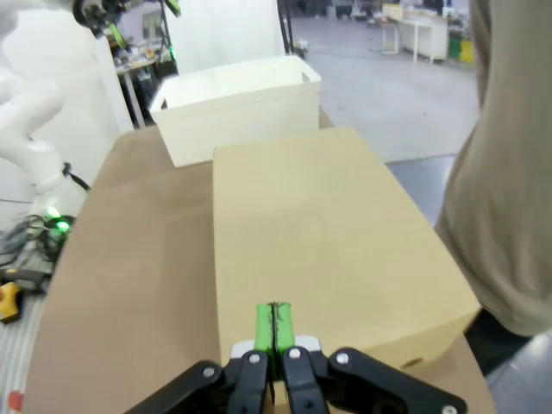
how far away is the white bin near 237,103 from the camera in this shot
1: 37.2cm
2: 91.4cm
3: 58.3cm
3
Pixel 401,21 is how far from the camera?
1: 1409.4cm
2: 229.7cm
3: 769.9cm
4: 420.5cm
4
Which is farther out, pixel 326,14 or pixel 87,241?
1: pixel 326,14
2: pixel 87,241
1
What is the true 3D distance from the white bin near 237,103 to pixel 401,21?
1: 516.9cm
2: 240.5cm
1
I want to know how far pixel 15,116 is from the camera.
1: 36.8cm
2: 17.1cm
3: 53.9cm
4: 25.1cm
3
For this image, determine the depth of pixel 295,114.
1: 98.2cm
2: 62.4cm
2
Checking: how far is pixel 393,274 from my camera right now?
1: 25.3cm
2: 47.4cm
1
